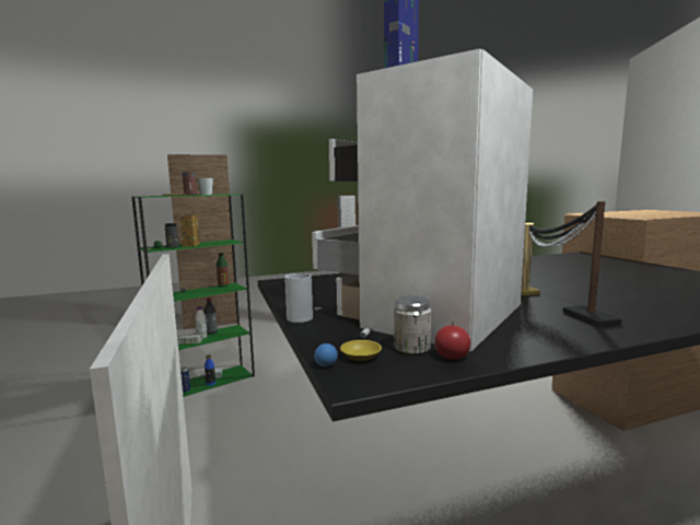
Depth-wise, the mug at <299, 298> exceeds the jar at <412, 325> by 219 mm.
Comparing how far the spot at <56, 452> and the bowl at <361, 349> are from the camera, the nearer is the bowl at <361, 349>.
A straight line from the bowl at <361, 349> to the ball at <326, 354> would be 110 mm long.
